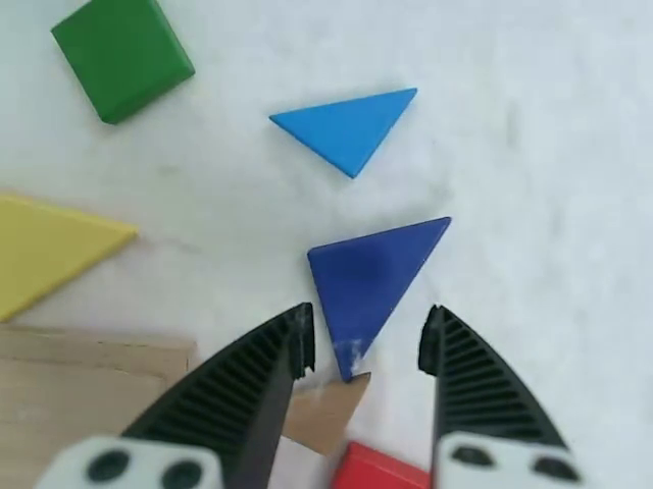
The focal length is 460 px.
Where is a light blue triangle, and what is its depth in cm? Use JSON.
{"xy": [347, 128], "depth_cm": 16.2}
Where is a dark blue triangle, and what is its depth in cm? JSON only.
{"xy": [373, 270], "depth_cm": 17.1}
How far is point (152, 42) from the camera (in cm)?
16.7
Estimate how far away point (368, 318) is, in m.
0.17
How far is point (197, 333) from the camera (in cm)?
18.7
